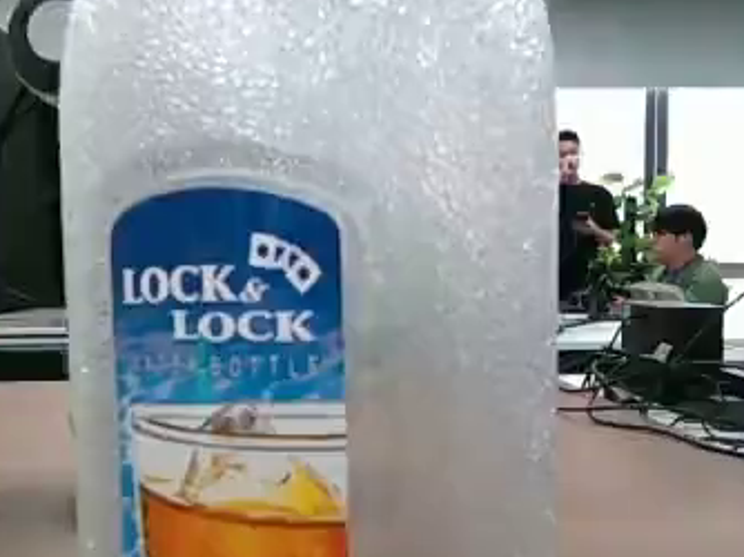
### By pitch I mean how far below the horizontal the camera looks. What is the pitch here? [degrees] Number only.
0

